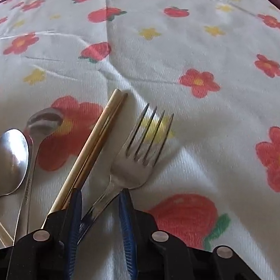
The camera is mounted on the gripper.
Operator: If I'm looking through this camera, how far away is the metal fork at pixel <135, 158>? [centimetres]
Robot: Approx. 14.4 cm.
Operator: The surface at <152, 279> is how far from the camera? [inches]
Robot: Approx. 2.7 in.
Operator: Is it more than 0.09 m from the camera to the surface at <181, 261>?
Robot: No.
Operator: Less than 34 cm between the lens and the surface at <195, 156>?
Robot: Yes.
